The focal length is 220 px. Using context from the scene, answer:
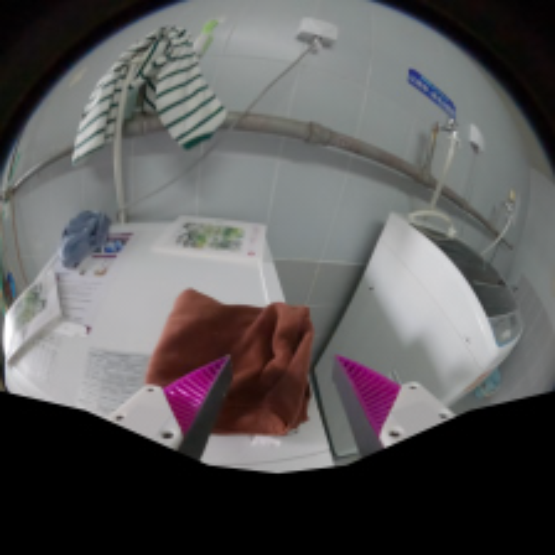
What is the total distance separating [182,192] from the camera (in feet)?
1.64

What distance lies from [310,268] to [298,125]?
461 mm

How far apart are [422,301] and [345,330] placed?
15.04 inches

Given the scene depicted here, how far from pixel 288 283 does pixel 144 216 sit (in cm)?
51.2

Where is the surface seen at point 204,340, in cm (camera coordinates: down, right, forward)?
(7.0, -8.0, 22.1)

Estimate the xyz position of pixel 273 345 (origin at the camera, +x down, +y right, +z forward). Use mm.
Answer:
(75, -5, 230)

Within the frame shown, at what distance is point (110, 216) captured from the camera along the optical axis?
1.571ft

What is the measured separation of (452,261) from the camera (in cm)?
34.7

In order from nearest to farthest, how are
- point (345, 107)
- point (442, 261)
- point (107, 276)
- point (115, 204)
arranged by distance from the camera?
point (107, 276) < point (442, 261) < point (345, 107) < point (115, 204)

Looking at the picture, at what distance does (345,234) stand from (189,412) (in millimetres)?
674

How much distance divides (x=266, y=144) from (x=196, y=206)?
0.24m

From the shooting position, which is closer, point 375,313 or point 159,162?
point 159,162

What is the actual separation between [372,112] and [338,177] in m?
0.24

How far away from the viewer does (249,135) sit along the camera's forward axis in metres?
0.45

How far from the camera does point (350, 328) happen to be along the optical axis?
0.72m

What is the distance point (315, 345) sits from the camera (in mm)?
1015

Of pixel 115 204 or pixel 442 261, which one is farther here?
pixel 115 204

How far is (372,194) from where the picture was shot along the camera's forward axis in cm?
59.4

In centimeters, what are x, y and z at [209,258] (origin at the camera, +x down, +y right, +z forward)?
(-3.5, -13.5, 41.2)

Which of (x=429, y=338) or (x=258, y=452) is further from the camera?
(x=429, y=338)

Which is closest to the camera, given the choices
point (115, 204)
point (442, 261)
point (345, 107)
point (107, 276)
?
point (107, 276)

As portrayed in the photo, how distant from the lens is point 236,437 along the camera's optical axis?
0.17 m

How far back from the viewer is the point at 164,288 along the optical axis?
1.053ft
